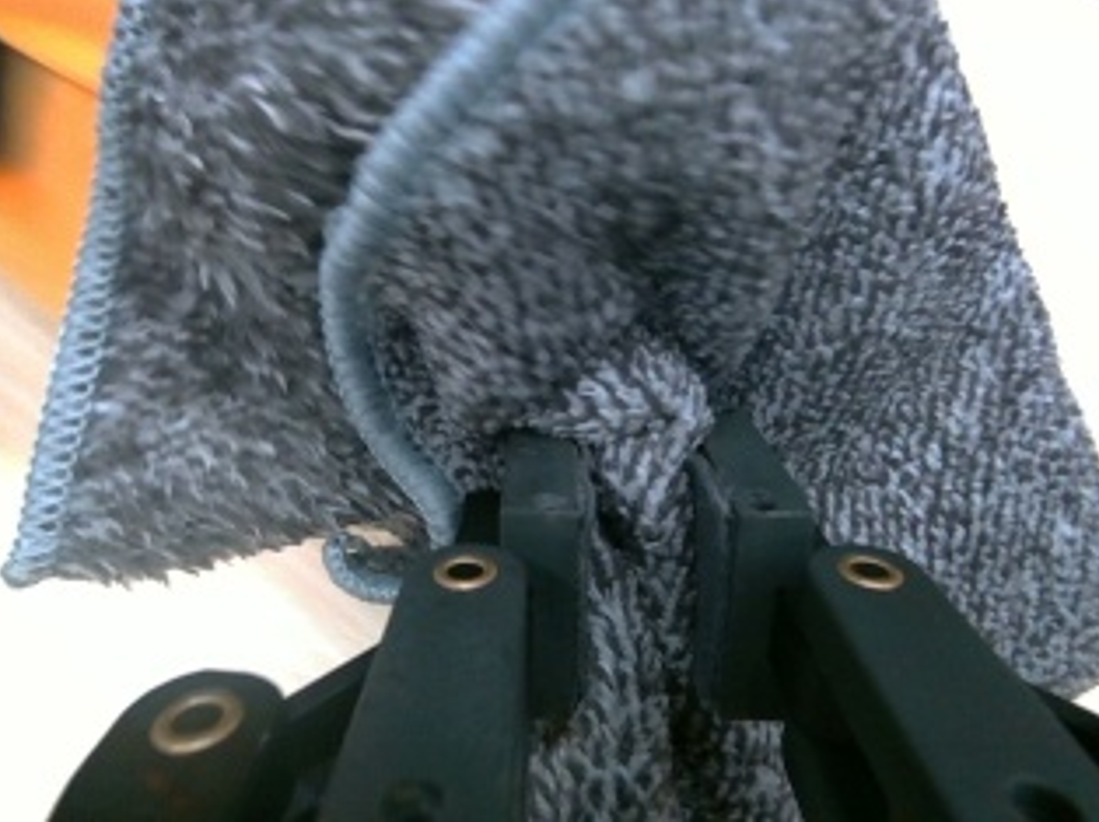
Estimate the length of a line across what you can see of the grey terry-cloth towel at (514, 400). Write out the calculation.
Real size ≈ 14.0 cm
Endpoints: (50, 400), (1072, 400)
Size in the image = 1072 − 50 = 1022 px
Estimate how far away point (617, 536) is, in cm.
8.8
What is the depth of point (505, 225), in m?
0.083
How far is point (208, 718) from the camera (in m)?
0.060
